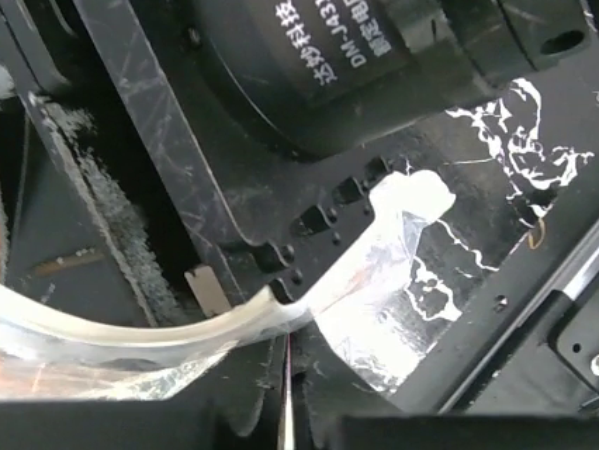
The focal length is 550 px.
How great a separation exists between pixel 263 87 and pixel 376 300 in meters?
0.246

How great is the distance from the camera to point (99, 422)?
0.109 ft

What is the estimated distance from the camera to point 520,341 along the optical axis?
338 mm

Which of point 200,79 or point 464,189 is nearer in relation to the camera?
point 200,79

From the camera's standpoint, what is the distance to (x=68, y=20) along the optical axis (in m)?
0.092

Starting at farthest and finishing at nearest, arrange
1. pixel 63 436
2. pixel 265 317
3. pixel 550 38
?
1. pixel 265 317
2. pixel 550 38
3. pixel 63 436

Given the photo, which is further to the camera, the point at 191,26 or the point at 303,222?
the point at 303,222

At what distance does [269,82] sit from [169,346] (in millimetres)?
50

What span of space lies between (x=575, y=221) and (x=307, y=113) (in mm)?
313

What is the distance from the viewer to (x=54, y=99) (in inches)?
3.66

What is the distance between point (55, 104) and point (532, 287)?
324 mm

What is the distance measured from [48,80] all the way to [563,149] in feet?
1.071

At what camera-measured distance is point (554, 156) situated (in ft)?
1.119

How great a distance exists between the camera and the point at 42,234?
12.8 cm

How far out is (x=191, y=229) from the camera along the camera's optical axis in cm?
9.3

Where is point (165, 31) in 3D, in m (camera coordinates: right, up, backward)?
(-0.021, 0.030, -0.087)

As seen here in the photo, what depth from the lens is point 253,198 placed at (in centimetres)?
9.5

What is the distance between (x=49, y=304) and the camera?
0.445 ft

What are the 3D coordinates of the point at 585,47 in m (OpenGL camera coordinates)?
(0.042, 0.026, -0.081)

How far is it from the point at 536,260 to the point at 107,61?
1.049 feet

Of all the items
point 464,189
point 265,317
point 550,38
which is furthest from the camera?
point 464,189

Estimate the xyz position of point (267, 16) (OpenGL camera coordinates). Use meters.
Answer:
(-0.005, 0.031, -0.083)

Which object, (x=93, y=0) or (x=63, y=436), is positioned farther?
(x=93, y=0)
